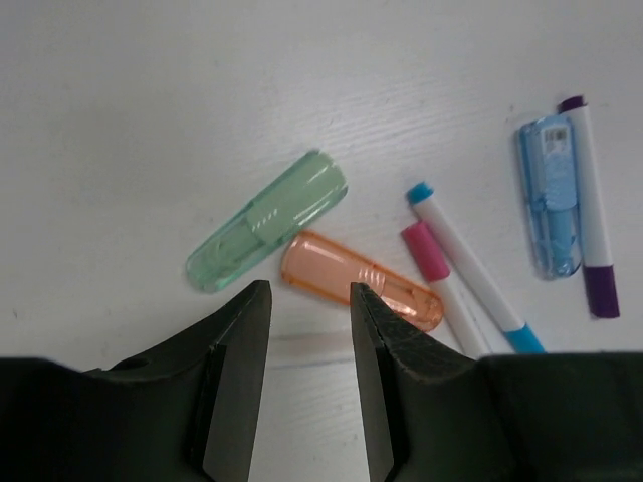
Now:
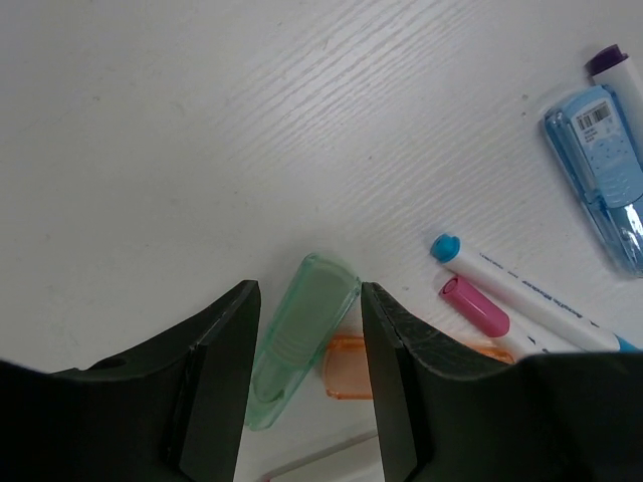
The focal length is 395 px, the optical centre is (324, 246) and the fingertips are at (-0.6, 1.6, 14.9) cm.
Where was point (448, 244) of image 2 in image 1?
[423, 188]
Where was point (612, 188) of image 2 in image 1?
[555, 192]
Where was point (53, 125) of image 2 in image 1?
out of view
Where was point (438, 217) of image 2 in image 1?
[420, 171]
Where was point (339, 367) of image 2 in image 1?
[301, 253]
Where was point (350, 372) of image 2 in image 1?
[309, 260]
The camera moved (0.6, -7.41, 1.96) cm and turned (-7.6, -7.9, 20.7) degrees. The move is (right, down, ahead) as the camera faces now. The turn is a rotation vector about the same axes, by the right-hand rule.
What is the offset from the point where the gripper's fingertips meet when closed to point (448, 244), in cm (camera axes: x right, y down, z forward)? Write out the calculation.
In image 1: (423, 188)
Lens distortion: small
Corrected for the turn = (423, 188) rotated by (7.6, 7.9, -20.7) degrees = (447, 86)
Disparity in y = 86 - 244 = -158 px
Pixels from centre = 86 - 246 = -160 px
Depth = (focal length * move down - pixels from centre * move ahead) / disparity = (395 * (-7.41) - (-160) * 1.96) / (-158) = (-2926.95 - (-313.6)) / (-158) = -2613.35 / (-158) = 16.5 cm
Right of the camera = (x - centre x) * depth / focal length = (448 - 324) * 16.5 / 395 = 5.2 cm
Down from the camera = (y - centre y) * depth / focal length = (244 - 246) * 16.5 / 395 = -0.1 cm
From the fingertips = (right, down, depth) - fingertips = (5.2, -0.1, 16.5) - (-0.6, 1.6, 14.9) = (5.8, -1.7, 1.6) cm
Would the fingertips close on that exact spot? no
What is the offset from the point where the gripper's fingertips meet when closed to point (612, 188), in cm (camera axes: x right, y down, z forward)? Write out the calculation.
In image 1: (555, 192)
Lens distortion: small
Corrected for the turn = (555, 192) rotated by (7.6, 7.9, -20.7) degrees = (596, 29)
Disparity in y = 29 - 188 = -159 px
Pixels from centre = 29 - 246 = -217 px
Depth = (focal length * move down - pixels from centre * move ahead) / disparity = (395 * (-7.41) - (-217) * 1.96) / (-159) = (-2926.95 - (-425.32)) / (-159) = -2501.63 / (-159) = 15.7 cm
Right of the camera: about 11.6 cm
Down from the camera: about -2.4 cm
From the fingertips = (right, down, depth) - fingertips = (11.6, -2.4, 15.7) - (-0.6, 1.6, 14.9) = (12.2, -4.0, 0.8) cm
Would the fingertips close on that exact spot? no
